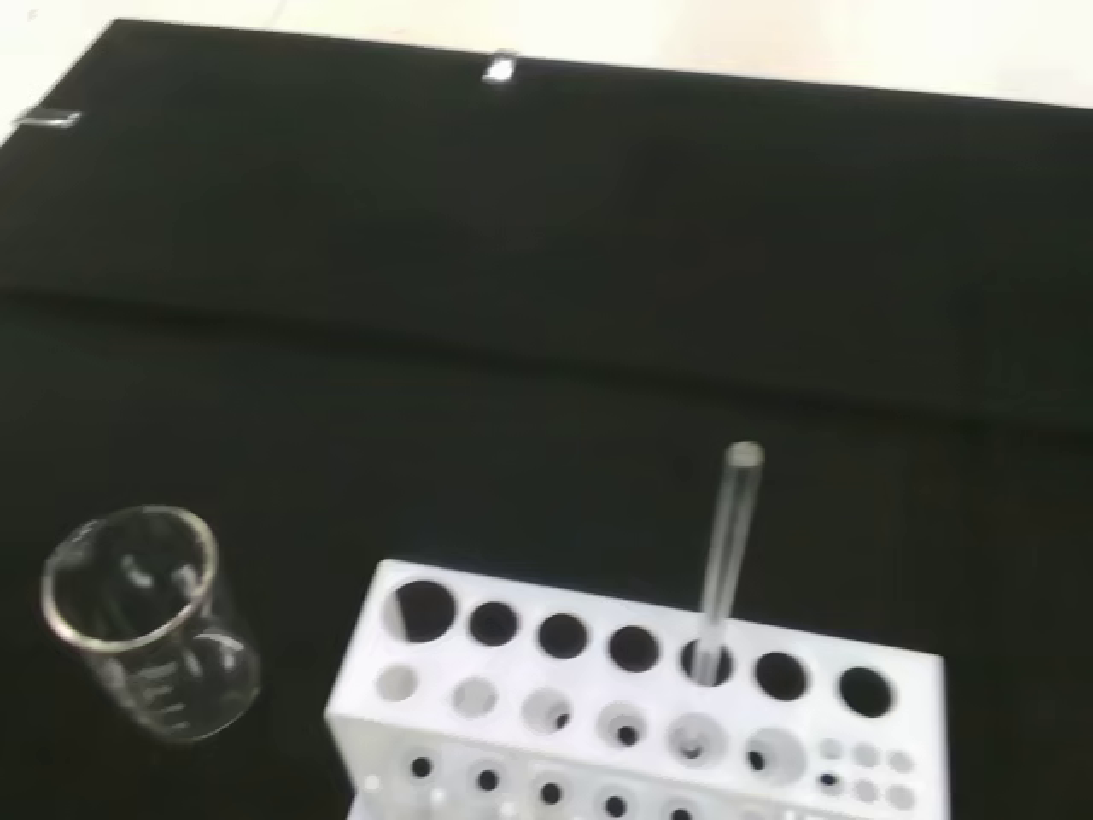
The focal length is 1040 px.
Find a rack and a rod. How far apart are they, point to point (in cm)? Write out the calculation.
Rack: pixel (648, 716), depth: about 39.2 cm
Rod: pixel (726, 549), depth: about 30.9 cm
Offset across the image: about 7.5 cm
Depth offset = 39.2 - 30.9 = 8.3 cm
Straight-line distance = sqrt(offset across the image^2 + depth offset^2) = sqrt(7.5^2 + 8.3^2) = 11.2 cm
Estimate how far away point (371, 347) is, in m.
0.644
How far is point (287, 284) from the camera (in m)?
0.684
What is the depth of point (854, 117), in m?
0.801
